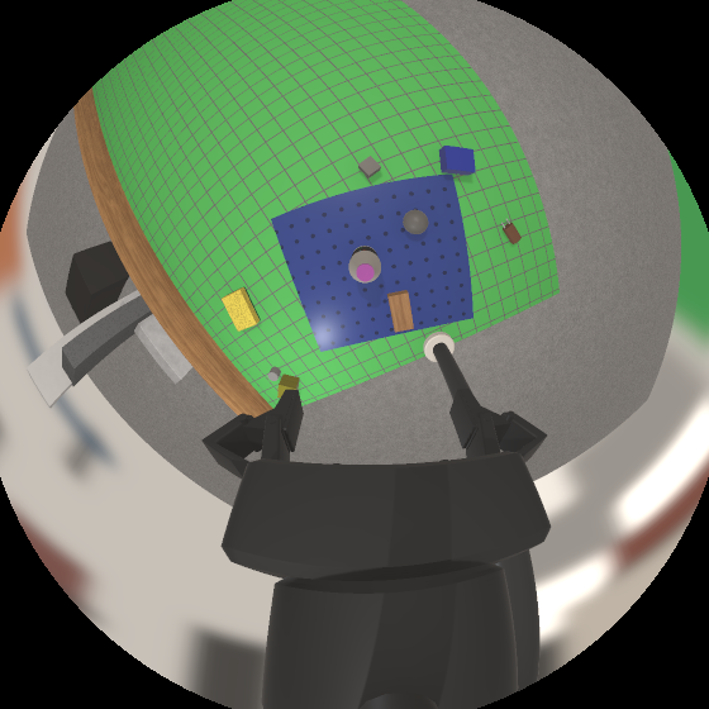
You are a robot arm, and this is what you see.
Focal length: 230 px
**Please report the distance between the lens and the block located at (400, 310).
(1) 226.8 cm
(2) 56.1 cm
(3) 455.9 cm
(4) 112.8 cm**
(2) 56.1 cm

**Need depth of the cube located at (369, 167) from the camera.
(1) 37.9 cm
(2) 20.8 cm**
(1) 37.9 cm

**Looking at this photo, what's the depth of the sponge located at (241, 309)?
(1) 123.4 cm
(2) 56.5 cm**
(2) 56.5 cm

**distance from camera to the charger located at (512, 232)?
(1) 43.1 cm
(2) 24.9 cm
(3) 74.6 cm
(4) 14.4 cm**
(1) 43.1 cm

